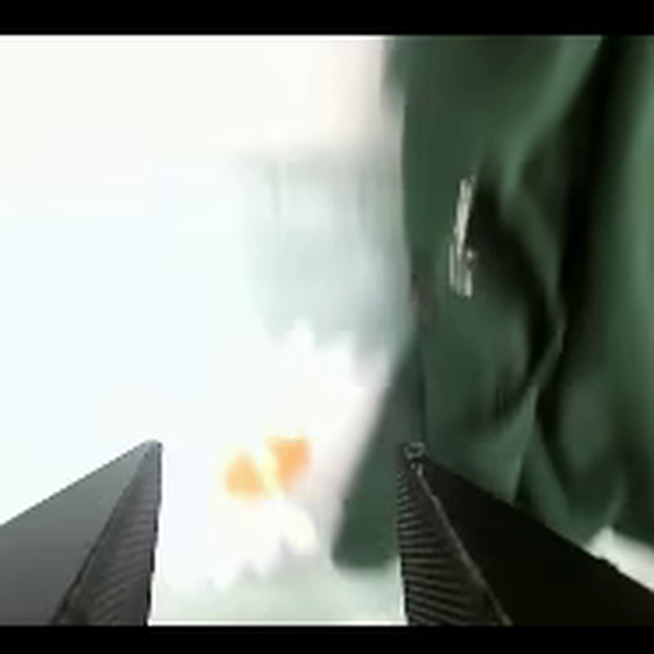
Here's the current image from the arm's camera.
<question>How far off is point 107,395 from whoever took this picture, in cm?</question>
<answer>That's 27.0 centimeters.</answer>
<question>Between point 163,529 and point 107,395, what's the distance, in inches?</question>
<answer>~2.7 inches</answer>
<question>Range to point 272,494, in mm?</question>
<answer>Around 334 millimeters.</answer>
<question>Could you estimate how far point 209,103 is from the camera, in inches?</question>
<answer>Roughly 9.5 inches.</answer>
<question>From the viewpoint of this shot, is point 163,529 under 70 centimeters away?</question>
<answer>Yes</answer>
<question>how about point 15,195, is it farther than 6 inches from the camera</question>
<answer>Yes</answer>
